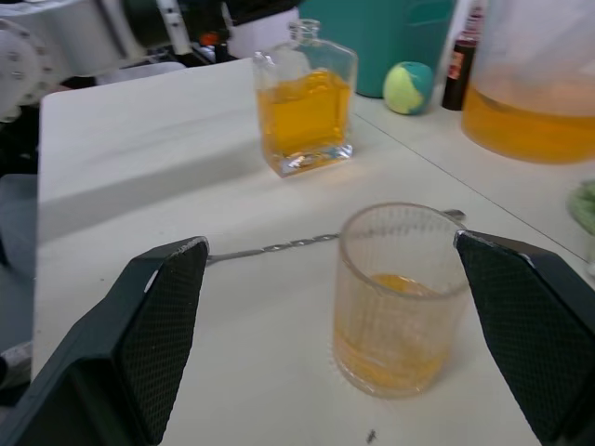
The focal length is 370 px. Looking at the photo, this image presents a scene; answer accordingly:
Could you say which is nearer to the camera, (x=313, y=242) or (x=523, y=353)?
(x=523, y=353)

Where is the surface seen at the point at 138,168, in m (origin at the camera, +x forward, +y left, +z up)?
(0.398, 0.177, 0.055)

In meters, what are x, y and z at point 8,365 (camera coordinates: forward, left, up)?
(0.828, 0.674, -0.344)

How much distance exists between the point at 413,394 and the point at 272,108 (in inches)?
10.28

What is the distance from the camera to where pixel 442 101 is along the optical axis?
1.682ft

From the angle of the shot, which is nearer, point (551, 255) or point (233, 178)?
point (551, 255)

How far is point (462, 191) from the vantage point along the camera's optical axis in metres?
0.37

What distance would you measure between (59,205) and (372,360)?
32.6 cm

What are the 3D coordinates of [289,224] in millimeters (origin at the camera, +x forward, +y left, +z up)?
(328, 8, -5)

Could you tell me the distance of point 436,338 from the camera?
0.18 m

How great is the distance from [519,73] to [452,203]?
0.494ft

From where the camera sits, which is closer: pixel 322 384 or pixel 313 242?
pixel 322 384

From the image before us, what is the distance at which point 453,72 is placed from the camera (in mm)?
472

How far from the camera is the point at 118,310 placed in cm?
6.2

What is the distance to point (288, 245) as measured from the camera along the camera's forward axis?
1.003 feet

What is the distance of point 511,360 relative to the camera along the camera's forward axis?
0.253 ft

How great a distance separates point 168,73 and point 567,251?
0.63 meters

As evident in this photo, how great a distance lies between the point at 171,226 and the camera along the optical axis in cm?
32.6

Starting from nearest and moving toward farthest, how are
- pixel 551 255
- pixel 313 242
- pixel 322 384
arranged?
pixel 551 255 < pixel 322 384 < pixel 313 242

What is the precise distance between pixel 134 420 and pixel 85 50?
0.912 feet

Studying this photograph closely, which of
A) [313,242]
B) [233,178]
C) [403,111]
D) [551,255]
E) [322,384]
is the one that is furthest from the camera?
[403,111]

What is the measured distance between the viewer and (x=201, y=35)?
10.99 inches

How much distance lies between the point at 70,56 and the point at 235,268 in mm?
195
